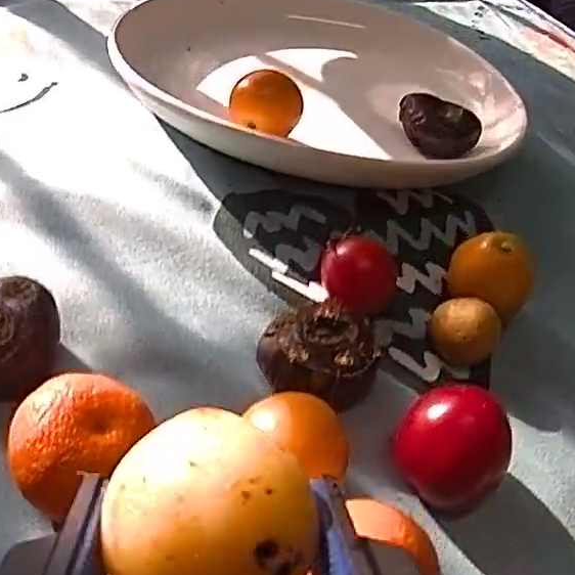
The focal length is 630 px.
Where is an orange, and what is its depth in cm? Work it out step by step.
Position in the image: (73, 426)
Edge pixels: (17, 486), (121, 383)
Apparent size = √((121 − 17)² + (486 − 383)²) = 146 px
True size ≈ 4.1 cm
Depth = focal length × true size / apparent size = 630 × 4.1 / 146 = 17.7 cm
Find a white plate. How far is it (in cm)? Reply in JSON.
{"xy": [181, 47], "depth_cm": 38.4}
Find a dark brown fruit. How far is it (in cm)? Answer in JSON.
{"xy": [442, 131], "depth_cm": 31.6}
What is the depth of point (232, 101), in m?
0.297
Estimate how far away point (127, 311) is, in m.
0.236
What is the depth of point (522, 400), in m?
0.227
